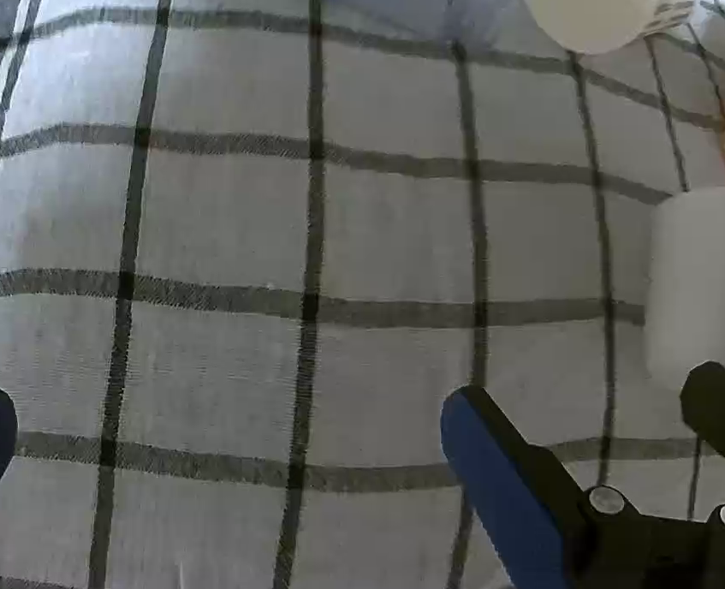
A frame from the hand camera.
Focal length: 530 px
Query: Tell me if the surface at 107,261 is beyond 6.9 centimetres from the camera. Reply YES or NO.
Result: YES
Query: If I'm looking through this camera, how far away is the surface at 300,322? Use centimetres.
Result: about 16.9 centimetres
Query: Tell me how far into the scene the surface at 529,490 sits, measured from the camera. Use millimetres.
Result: about 81 millimetres
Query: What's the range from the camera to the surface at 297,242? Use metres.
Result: about 0.173 metres
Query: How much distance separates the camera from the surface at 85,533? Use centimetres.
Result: about 14.0 centimetres
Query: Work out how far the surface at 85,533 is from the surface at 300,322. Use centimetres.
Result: about 10.0 centimetres
